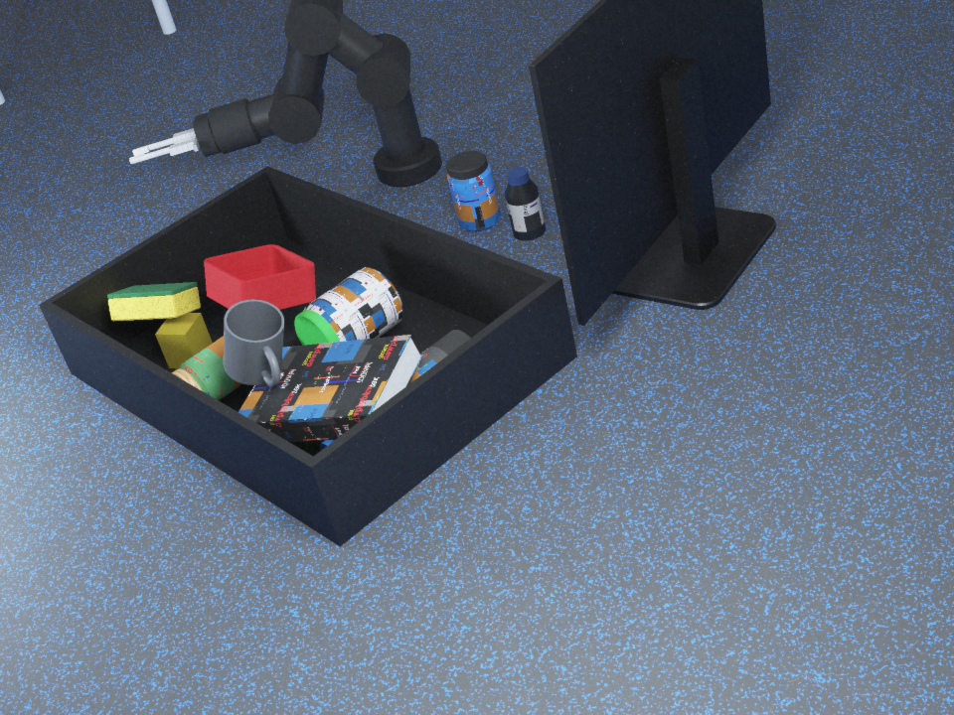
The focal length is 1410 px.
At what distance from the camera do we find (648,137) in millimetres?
1714

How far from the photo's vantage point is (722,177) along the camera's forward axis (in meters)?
2.03

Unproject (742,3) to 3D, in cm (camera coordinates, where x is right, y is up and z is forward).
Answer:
(35.3, 47.0, 186.5)

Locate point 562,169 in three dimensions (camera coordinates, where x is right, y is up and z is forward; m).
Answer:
(0.095, 0.209, 1.560)

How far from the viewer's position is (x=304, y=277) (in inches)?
71.10

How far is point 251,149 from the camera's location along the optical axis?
7.915 feet

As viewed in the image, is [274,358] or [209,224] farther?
[209,224]

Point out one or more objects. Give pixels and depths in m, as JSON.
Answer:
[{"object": "sponge", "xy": [154, 301], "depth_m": 1.873}, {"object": "tray", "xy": [262, 288], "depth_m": 1.772}]

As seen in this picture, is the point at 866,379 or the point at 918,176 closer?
the point at 866,379

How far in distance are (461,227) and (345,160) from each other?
349 millimetres

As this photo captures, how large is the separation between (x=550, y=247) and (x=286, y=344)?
0.39 meters

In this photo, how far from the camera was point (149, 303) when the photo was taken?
1.88 metres

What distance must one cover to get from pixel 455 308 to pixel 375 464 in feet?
1.25

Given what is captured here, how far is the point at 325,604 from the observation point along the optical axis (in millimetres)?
1503

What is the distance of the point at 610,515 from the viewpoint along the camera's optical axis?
60.00 inches

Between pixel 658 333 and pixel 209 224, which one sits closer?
pixel 658 333

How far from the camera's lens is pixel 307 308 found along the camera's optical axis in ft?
5.97

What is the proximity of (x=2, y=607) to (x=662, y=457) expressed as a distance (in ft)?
2.52
